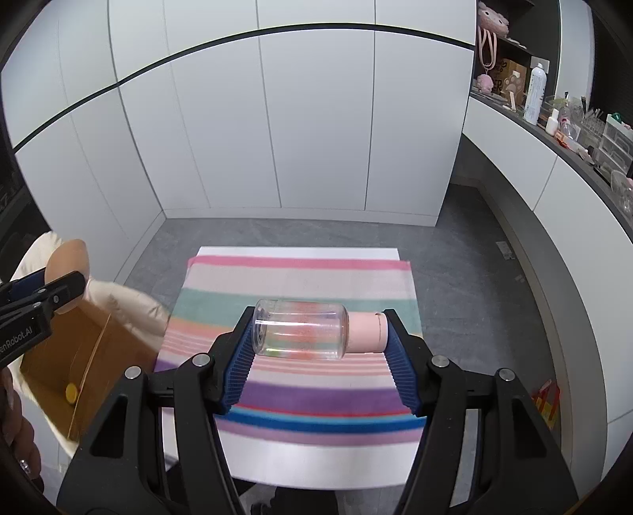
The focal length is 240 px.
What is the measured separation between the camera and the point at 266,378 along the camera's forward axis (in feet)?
1.32

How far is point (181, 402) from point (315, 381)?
0.40 m

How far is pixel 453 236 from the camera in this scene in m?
1.28

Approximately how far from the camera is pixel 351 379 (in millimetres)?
398

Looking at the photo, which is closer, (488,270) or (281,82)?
(281,82)

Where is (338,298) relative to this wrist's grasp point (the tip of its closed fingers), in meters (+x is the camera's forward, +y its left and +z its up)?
(0.391, -0.043, -0.068)

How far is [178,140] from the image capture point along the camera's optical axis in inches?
42.48

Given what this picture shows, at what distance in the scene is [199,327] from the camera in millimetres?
474

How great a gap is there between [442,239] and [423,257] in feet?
0.69

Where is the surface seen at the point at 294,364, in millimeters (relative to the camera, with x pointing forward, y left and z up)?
(422, 44, -214)

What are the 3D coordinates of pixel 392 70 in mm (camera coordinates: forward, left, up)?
(764, -305, 737)

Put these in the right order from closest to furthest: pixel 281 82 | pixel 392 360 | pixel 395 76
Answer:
pixel 392 360 < pixel 395 76 < pixel 281 82

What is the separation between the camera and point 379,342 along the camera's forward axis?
9.8cm

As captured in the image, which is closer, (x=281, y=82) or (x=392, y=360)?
(x=392, y=360)

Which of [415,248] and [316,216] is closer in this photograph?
[415,248]

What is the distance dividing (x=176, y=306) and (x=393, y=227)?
1165 mm

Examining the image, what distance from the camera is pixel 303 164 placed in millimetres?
1158

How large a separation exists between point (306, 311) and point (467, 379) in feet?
0.23

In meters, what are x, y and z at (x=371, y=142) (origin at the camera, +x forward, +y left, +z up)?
(1.029, -0.245, 0.498)

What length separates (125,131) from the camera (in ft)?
3.19

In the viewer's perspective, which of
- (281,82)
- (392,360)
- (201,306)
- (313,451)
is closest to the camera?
(392,360)

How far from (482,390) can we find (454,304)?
1103 mm

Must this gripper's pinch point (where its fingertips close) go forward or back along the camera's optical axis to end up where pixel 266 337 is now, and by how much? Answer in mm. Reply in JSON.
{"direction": "back", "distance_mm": 31}

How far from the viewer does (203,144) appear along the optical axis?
1.09m

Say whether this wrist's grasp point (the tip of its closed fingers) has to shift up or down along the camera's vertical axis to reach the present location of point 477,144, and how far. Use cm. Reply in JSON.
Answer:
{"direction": "up", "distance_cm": 47.2}

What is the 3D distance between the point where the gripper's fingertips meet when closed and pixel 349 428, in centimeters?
34.1

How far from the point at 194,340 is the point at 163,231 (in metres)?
1.28
